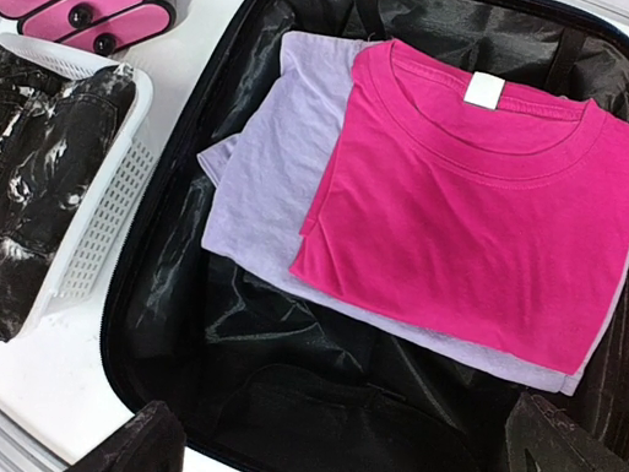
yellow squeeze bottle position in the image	no yellow squeeze bottle in view
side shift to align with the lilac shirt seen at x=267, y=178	59 mm left
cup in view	false
